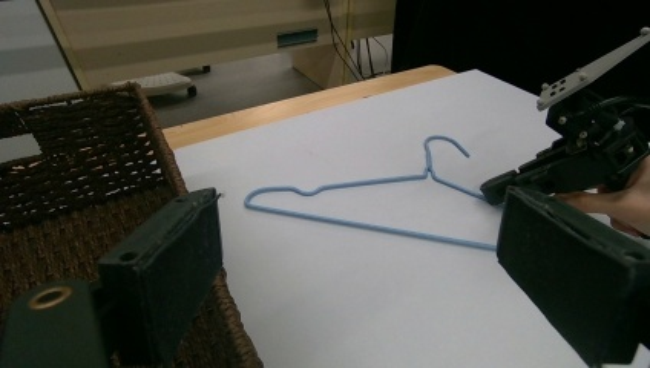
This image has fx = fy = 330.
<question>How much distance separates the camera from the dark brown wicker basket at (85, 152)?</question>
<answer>Depth: 32.0 centimeters.</answer>
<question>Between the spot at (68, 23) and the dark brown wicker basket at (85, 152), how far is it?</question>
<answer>110.4 centimeters</answer>
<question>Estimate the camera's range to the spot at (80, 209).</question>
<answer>34.2 centimeters or so.</answer>
